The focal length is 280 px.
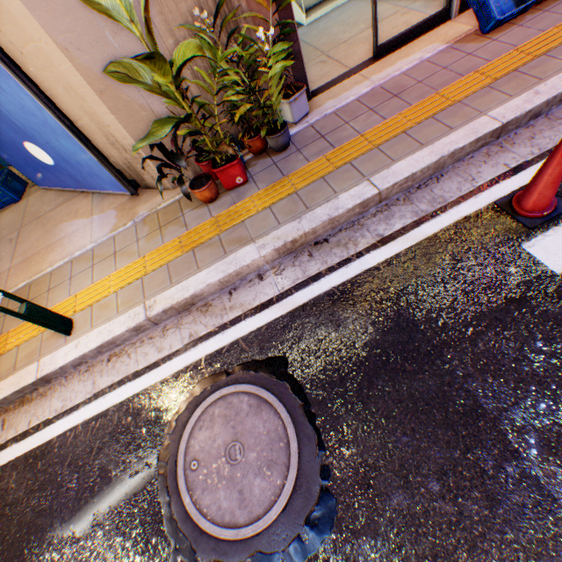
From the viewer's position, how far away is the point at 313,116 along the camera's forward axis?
3.89m

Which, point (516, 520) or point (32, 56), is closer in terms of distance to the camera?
point (516, 520)

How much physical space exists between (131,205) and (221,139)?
6.27 feet

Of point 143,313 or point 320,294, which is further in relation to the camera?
point 143,313

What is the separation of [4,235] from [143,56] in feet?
15.8

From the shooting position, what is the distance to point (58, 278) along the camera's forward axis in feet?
12.6

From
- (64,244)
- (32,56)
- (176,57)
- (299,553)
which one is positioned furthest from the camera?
(64,244)

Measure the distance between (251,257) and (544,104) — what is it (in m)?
3.34

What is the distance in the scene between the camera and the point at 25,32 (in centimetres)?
260

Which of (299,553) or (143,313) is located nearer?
(299,553)

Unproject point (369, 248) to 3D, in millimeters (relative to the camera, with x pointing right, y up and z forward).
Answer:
(883, 330, 2812)

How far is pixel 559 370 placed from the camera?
6.19 feet

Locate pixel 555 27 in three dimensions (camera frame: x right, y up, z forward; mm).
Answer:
(3176, 2932, 3252)

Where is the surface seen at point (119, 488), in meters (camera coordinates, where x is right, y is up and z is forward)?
(-1.37, -1.77, 2.39)

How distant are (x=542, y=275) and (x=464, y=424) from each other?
134 cm

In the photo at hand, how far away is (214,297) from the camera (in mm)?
3082

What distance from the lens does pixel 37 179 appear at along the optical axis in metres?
4.99

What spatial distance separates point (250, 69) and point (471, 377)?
151 inches

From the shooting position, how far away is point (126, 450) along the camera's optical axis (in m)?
2.54

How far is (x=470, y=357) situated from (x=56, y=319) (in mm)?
3988

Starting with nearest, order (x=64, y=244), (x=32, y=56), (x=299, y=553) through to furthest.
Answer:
1. (x=299, y=553)
2. (x=32, y=56)
3. (x=64, y=244)

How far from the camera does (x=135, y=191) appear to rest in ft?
13.5

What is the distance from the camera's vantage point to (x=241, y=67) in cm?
325
